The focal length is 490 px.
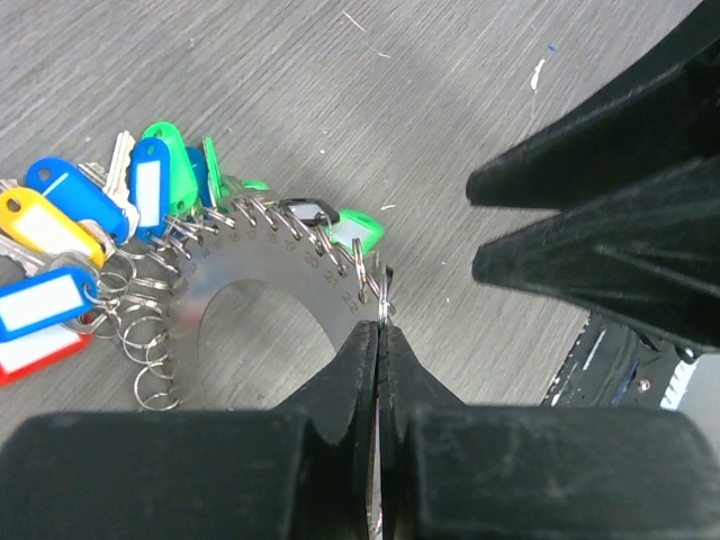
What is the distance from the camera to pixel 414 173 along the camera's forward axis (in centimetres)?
30.4

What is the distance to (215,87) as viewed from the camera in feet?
0.843

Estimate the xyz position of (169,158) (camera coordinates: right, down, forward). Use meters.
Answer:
(-0.089, -0.053, 0.233)

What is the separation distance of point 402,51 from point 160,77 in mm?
146

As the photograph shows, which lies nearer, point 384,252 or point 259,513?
point 259,513

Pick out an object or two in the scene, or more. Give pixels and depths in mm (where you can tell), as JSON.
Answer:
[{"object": "keyring", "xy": [244, 266]}, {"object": "keys", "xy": [53, 249], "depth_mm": 220}]

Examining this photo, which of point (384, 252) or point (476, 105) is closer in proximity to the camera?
point (384, 252)

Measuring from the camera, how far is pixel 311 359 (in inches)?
10.57

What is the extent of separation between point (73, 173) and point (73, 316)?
0.063 metres

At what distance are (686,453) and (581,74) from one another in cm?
41.0

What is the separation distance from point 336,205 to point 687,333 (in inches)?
7.34

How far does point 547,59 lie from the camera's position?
0.359m

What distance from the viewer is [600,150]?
15.4cm

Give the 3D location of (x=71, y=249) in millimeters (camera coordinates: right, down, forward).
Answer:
(-129, -9, 222)

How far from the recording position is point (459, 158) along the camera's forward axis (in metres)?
0.319

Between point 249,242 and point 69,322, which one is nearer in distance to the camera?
point 249,242

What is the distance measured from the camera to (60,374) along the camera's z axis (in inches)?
8.66

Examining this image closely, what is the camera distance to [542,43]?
35.9 centimetres
